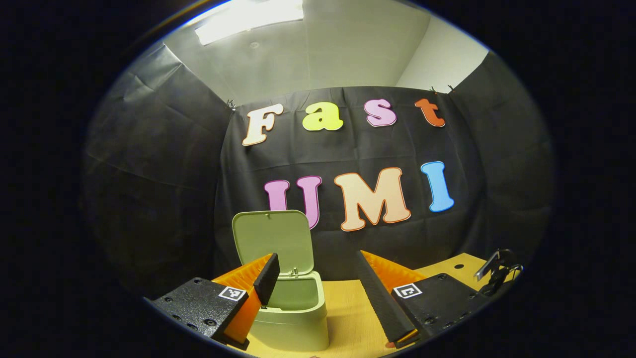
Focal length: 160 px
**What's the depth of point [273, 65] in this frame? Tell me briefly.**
Depth: 1432 millimetres.

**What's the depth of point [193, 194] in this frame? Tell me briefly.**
Depth: 598 millimetres.

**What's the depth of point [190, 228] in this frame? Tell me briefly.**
Depth: 545 millimetres.

